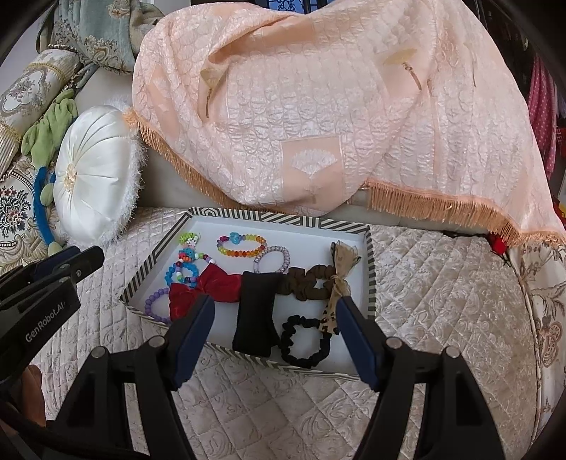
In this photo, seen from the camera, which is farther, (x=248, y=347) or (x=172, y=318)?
(x=172, y=318)

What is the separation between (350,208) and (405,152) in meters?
0.138

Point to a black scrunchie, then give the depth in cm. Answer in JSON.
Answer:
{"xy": [305, 340], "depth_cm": 22.9}

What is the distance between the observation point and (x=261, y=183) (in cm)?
35.0

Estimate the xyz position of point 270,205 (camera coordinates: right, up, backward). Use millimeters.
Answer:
(-5, 62, -366)

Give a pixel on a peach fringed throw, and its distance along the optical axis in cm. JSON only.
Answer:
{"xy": [301, 124], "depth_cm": 30.8}

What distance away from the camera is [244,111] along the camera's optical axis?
33.3 cm

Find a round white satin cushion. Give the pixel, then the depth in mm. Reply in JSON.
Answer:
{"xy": [94, 176], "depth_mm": 331}

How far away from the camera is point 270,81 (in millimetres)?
311

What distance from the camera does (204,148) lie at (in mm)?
317

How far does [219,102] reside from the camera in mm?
342

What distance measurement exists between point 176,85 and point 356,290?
435 mm

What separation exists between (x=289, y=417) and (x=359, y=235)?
27.7 centimetres

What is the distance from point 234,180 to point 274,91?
0.177m

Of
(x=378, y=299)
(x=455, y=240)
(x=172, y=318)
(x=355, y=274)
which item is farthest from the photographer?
(x=455, y=240)

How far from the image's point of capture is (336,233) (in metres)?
0.341

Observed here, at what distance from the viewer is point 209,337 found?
24.3cm

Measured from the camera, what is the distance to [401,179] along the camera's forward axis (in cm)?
29.0

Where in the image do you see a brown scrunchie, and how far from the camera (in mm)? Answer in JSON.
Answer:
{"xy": [311, 281], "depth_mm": 274}

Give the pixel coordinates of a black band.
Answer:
[255, 312]

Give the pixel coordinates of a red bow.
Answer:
(203, 288)

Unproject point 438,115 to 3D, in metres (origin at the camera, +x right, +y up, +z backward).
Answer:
(0.257, 0.198, -0.220)

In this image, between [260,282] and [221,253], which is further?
[221,253]
